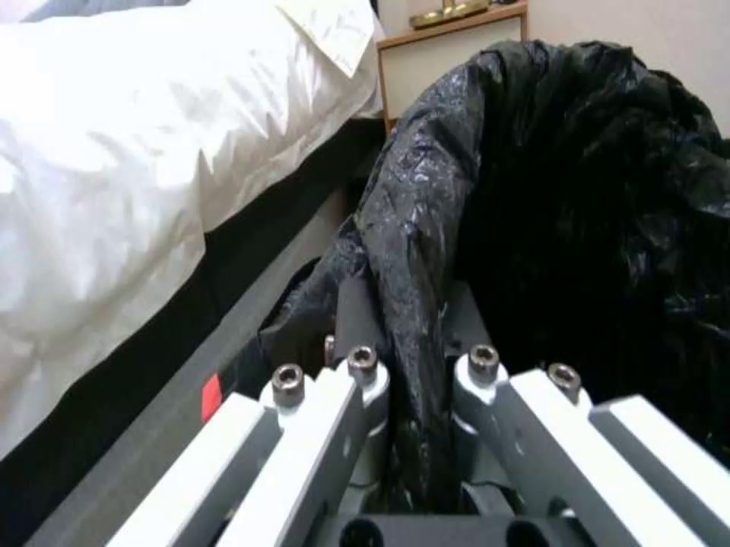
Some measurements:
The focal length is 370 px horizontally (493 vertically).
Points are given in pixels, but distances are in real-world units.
point x=96, y=60 to point x=287, y=115 straight line: 13 inches
point x=287, y=115 distance from viewpoint: 28 inches
point x=463, y=128 camera distance: 5 inches
depth of point x=96, y=60: 16 inches
farther of point x=196, y=301 and point x=278, y=273: point x=278, y=273
point x=196, y=359 range from camera: 22 inches
